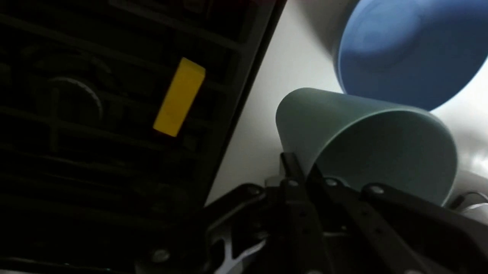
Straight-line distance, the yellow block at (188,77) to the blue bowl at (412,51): 11 inches.
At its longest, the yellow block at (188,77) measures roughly 3 inches.
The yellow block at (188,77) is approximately 1 inch in width.
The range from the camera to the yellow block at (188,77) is 11 inches.
